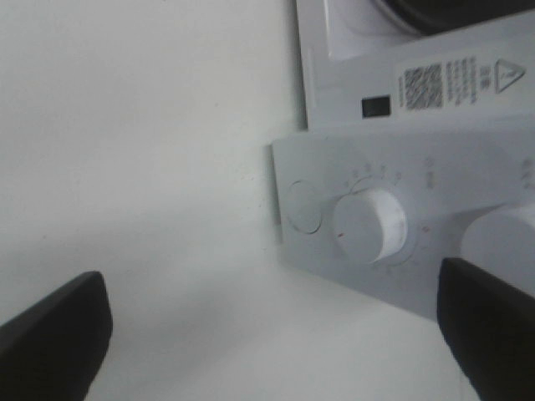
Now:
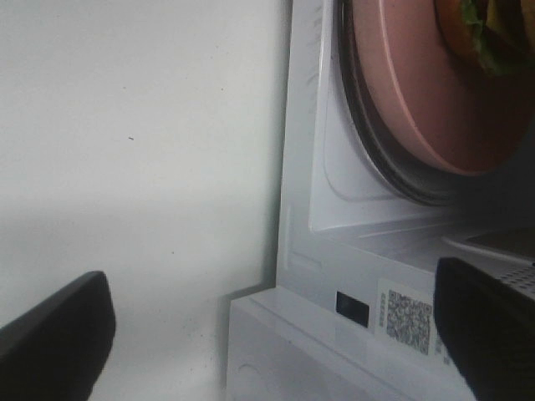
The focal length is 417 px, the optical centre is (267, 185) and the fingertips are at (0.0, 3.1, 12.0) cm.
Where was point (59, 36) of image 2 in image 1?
out of view
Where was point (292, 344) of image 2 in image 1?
[329, 138]
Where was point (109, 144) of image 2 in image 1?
out of view
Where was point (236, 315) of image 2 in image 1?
[279, 145]
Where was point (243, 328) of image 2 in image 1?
[288, 152]
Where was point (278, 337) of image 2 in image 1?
[317, 140]
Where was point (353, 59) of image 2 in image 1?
out of view
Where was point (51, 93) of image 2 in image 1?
out of view
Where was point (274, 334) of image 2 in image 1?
[313, 140]
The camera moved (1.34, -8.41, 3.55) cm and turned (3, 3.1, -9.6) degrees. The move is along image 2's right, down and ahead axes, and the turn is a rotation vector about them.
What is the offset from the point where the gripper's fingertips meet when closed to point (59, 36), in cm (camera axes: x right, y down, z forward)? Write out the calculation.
In image 1: out of view, so can't triangulate
Depth by eye ~ 18.5 cm
Right of the camera = (x - centre x) * depth / focal length = (59 - 267) * 18.5 / 417 = -9.2 cm
Down from the camera = (y - centre y) * depth / focal length = (36 - 185) * 18.5 / 417 = -6.6 cm
Offset = (right, down, depth) - fingertips = (-9.2, -6.6, 18.5) - (0.0, 3.1, 12.0) = (-9.2, -9.7, 6.5) cm
Between the fingers? no
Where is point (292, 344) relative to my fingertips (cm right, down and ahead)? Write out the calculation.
In image 1: (329, 138)
Lens distortion: small
Without the rotation = (329, 138) rotated by (-3, -3.1, 9.6) degrees = (311, 169)
Parallax in y = 169 - 344 = -175 px
Pixels from centre = 169 - 185 = -16 px
Depth = (focal length * move down - pixels from centre * move ahead) / parallax = (417 * (-8.41) - (-16) * 3.55) / (-175) = (-3506.97 - (-56.8)) / (-175) = -3450.17 / (-175) = 19.7 cm
Right of the camera = (x - centre x) * depth / focal length = (292 - 267) * 19.7 / 417 = 1.2 cm
Down from the camera = (y - centre y) * depth / focal length = (344 - 185) * 19.7 / 417 = 7.5 cm
Offset = (right, down, depth) - fingertips = (1.2, 7.5, 19.7) - (0.0, 3.1, 12.0) = (1.2, 4.4, 7.7) cm
Between the fingers? no
